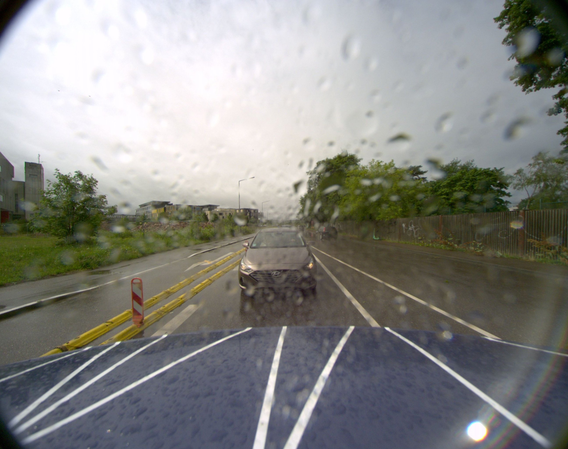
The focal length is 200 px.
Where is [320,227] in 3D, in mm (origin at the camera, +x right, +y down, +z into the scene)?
(8866, 190, 50120)

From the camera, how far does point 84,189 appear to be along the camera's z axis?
13.8 m

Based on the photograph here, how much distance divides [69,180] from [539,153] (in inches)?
3414

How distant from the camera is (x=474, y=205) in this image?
48235mm

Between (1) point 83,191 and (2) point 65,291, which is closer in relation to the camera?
(2) point 65,291

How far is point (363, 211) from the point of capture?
21617mm

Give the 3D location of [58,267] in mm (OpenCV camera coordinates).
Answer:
(-8163, 1453, 7180)

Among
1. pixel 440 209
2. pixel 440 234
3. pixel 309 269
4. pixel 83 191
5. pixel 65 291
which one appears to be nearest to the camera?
pixel 309 269

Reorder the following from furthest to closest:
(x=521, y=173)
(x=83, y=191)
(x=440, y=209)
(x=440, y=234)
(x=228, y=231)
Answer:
(x=521, y=173)
(x=440, y=209)
(x=228, y=231)
(x=83, y=191)
(x=440, y=234)

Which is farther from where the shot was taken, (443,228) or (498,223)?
(443,228)

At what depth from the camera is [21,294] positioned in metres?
5.05

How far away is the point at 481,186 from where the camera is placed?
4784cm

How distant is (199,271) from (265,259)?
428 cm

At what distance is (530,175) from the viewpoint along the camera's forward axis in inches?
1998

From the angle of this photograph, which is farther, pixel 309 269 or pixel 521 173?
pixel 521 173

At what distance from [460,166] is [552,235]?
6235cm

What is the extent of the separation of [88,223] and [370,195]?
2280cm

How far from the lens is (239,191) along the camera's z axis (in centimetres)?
3022

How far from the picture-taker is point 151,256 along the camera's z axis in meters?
10.8

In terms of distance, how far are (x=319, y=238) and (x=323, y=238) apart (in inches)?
95.3

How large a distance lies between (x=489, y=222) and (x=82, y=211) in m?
23.9

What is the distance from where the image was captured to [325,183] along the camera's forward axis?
1141 inches

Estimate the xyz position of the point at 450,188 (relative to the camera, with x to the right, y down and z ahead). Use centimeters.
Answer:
(4354, -1003, 5259)
